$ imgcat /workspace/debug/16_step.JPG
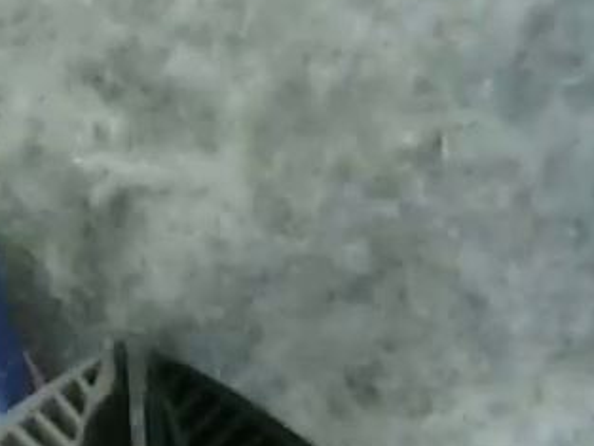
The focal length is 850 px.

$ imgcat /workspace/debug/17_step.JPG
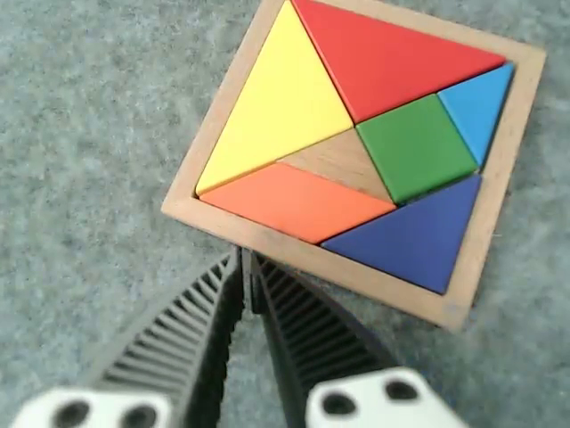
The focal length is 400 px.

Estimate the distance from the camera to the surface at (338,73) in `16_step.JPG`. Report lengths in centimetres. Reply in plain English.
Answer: Its depth is about 11.7 cm.
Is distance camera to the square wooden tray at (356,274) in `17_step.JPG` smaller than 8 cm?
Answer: nope
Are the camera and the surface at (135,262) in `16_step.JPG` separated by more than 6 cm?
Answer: yep
